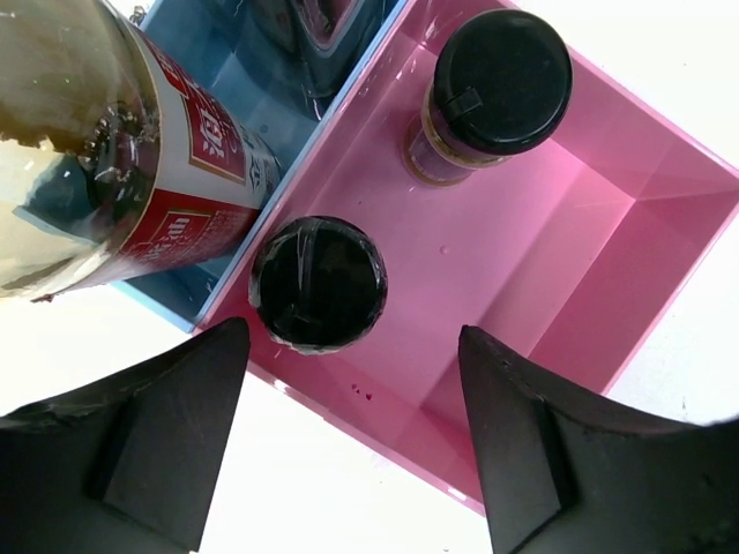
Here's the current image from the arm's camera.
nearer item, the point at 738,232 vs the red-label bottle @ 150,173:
The red-label bottle @ 150,173
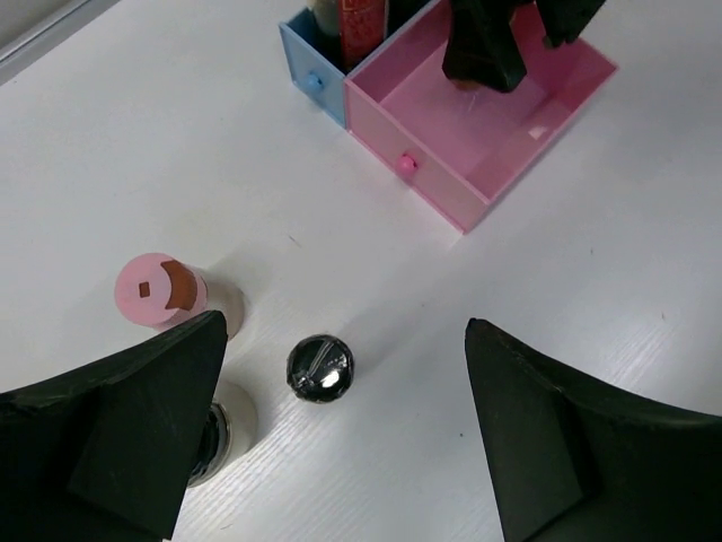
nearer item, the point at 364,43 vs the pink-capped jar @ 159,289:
The pink-capped jar @ 159,289
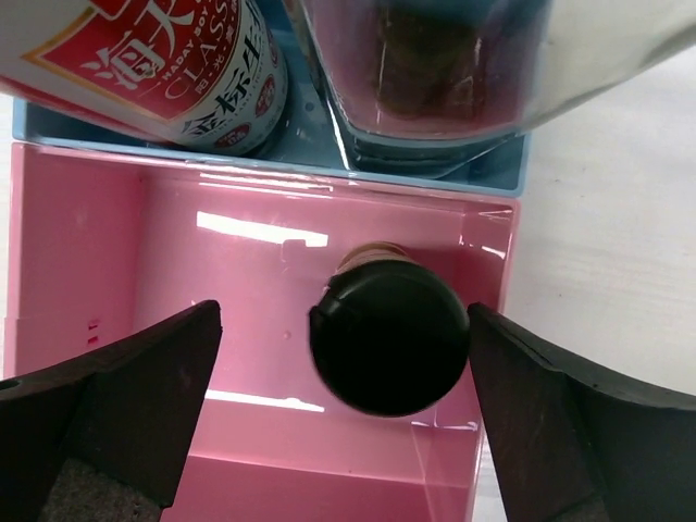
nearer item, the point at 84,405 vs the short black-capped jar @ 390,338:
The point at 84,405
